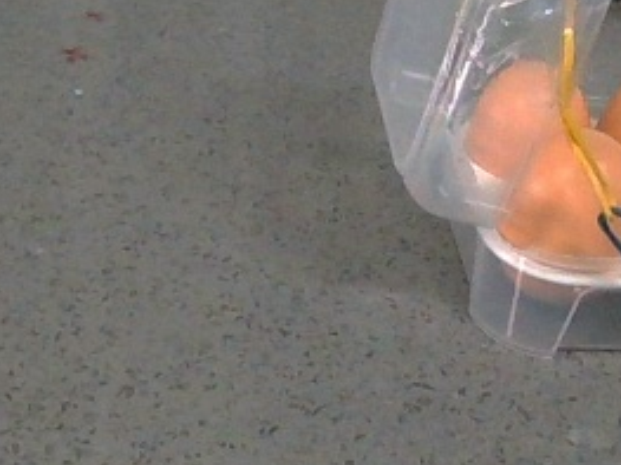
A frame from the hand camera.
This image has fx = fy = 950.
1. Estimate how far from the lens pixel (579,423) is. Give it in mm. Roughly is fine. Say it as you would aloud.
Two hundred sixty-six millimetres
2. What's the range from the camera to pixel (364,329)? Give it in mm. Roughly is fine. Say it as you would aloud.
Two hundred eighty-nine millimetres
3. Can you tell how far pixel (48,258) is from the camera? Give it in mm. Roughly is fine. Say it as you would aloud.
Three hundred four millimetres
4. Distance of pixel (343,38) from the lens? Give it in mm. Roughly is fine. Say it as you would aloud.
Four hundred sixty-nine millimetres
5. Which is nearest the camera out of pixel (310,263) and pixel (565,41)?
Pixel (565,41)
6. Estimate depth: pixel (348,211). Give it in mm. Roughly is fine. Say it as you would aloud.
Three hundred forty-one millimetres
